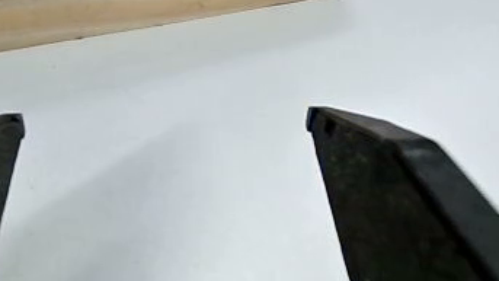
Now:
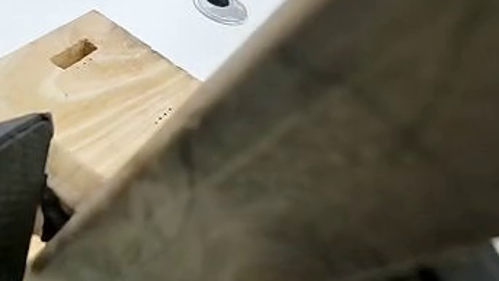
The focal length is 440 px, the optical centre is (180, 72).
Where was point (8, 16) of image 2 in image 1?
out of view
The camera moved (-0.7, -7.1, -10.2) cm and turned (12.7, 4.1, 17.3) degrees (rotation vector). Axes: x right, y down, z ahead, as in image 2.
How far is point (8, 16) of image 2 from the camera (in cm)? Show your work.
Match in image 1: out of view, so can't triangulate
Depth ≈ 33.2 cm
